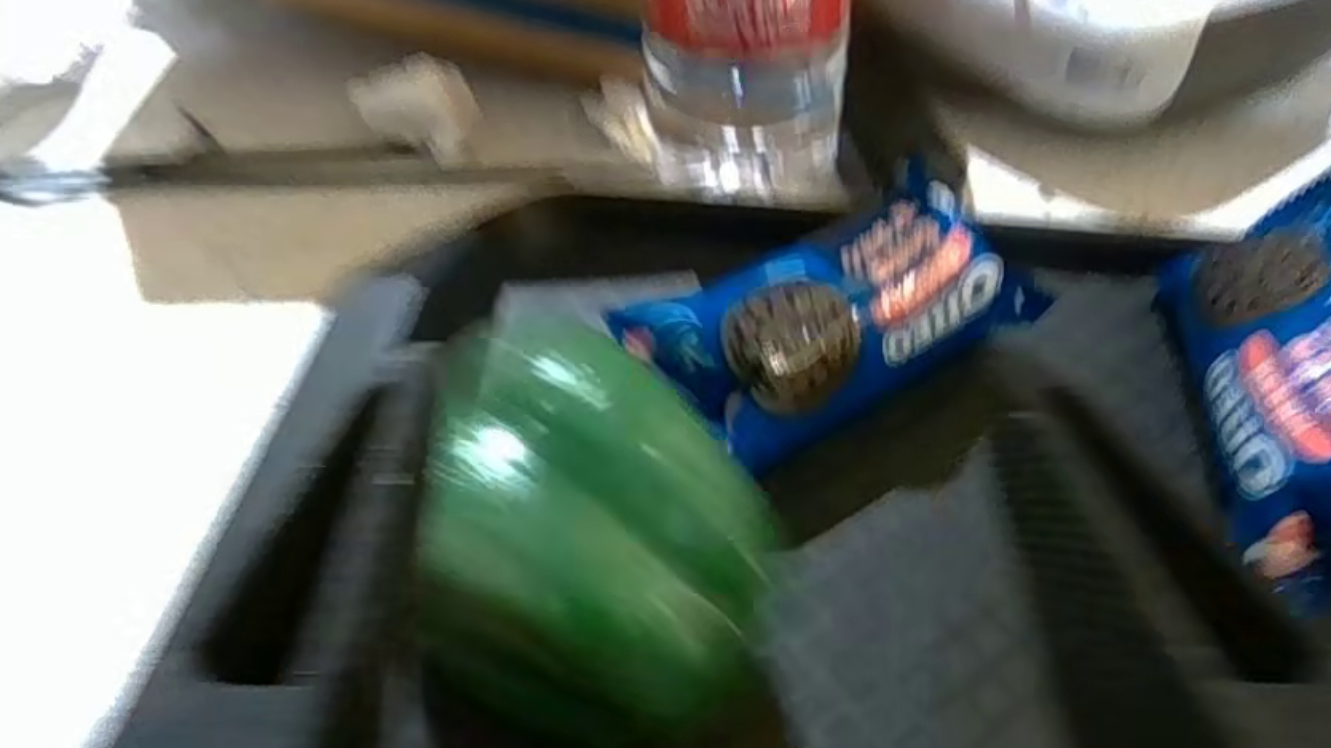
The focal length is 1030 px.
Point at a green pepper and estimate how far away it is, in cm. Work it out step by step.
Location: (600, 539)
Opposite edges: (560, 737), (629, 356)
Apparent size = √((629 − 560)² + (737 − 356)²) = 387 px
True size ≈ 8.3 cm
Distance from the camera = focal length × true size / apparent size = 1030 × 8.3 / 387 = 22.1 cm
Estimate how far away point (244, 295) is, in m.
0.356
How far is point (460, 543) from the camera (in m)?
0.202
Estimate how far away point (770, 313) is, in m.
0.259
